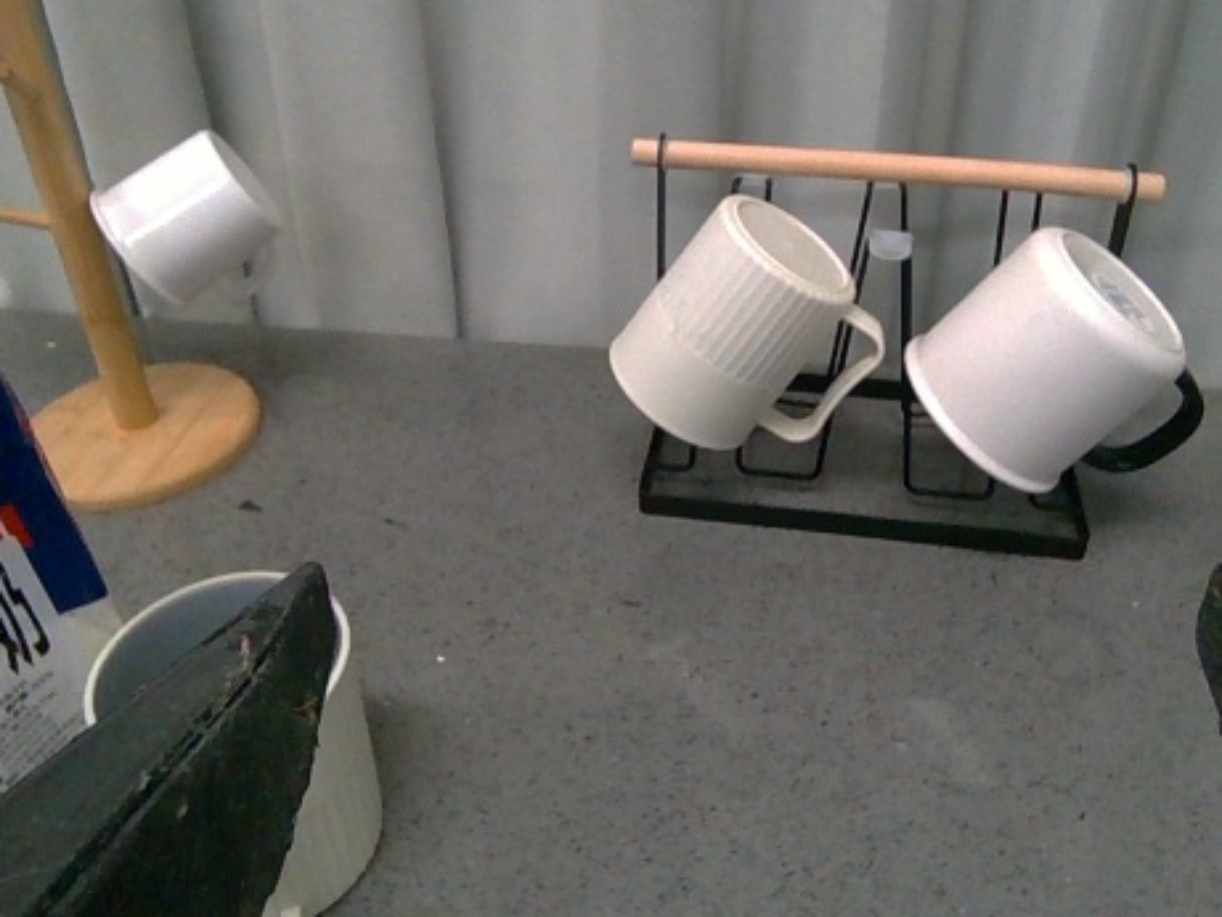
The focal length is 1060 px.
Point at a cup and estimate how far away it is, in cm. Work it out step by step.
Location: (754, 295)
Opposite edges: (678, 438), (827, 247)
Apparent span = sqrt((827 - 678)^2 + (438 - 247)^2) = 242 px
Physical span: about 11.3 cm
Distance from the camera = focal length * physical span / apparent span = 1060 * 11.3 / 242 = 49.5 cm
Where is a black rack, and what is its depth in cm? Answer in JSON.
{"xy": [878, 475], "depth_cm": 56.4}
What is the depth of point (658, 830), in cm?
38.8
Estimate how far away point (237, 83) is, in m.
0.63
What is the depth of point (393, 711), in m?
0.43
